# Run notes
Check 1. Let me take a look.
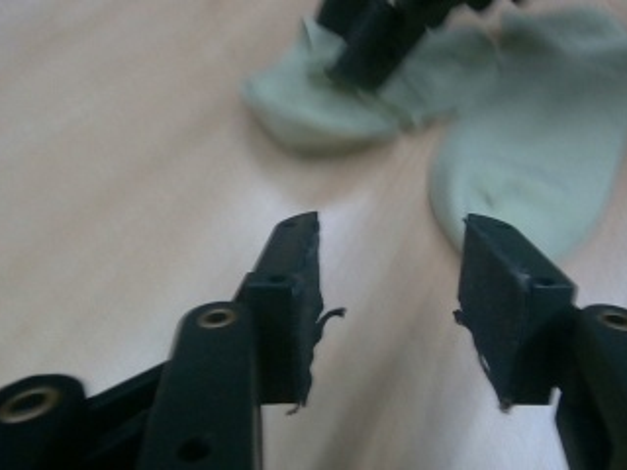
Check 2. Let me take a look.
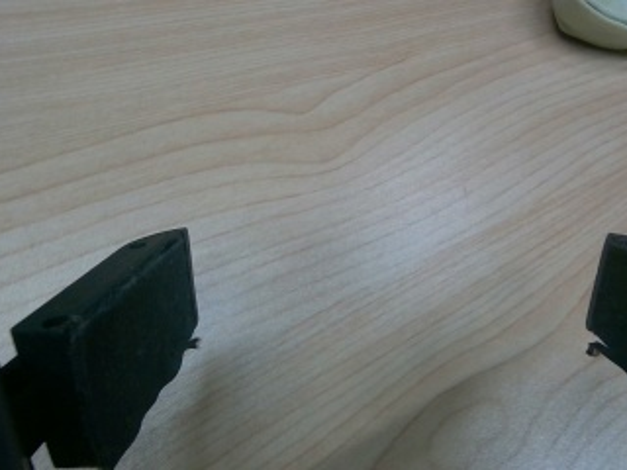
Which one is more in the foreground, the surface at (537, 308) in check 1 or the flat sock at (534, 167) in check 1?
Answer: surface at (537, 308) in check 1
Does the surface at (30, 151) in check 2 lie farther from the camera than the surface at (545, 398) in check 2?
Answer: Yes
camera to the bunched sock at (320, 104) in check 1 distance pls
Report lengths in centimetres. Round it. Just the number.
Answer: 21
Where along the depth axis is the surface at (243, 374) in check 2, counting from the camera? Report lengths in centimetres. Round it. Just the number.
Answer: 11
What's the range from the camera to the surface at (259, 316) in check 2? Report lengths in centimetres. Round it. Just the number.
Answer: 12
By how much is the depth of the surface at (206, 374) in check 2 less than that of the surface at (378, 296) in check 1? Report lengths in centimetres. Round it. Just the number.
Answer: 5
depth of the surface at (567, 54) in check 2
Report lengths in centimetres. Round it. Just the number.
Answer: 20
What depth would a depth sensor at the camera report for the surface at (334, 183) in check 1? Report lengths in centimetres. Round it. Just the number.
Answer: 19
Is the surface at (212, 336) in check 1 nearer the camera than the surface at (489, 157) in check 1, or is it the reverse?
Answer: surface at (212, 336) in check 1
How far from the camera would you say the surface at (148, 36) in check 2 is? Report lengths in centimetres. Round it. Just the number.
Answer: 18
